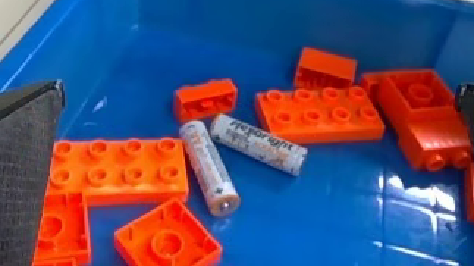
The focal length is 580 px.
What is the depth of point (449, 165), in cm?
27.8
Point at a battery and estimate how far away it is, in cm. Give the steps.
Pixel: (239, 135)
Opposite edges: (212, 123), (303, 164)
Apparent size = √((303 - 212)² + (164 - 123)²) = 100 px
Physical size ≈ 4.6 cm
Depth = focal length · physical size / apparent size = 580 · 4.6 / 100 = 26.7 cm
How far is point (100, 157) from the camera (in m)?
0.242
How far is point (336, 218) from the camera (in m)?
0.249
